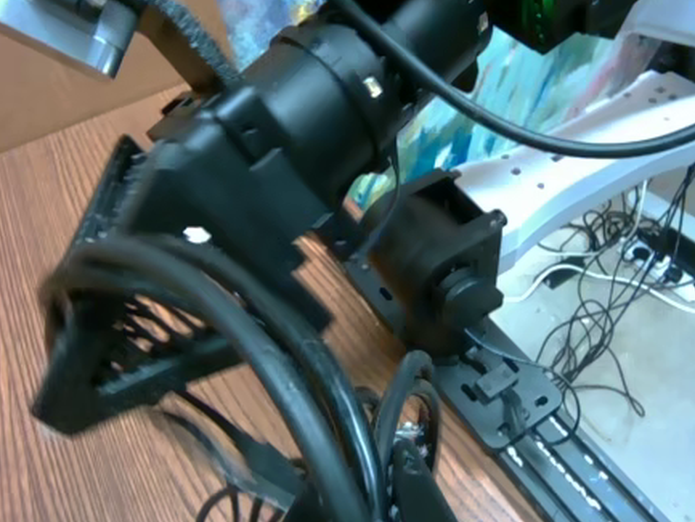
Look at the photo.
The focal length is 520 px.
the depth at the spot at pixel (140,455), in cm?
It's about 40.9 centimeters away.
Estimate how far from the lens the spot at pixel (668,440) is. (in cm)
I'd say 117.2 centimeters.
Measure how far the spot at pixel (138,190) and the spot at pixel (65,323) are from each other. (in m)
I'd say 0.039 meters.
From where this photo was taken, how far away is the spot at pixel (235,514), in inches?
It's roughly 14.3 inches from the lens.
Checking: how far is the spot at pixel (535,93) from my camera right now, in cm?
Around 122.8 centimeters.
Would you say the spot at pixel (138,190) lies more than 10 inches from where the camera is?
no
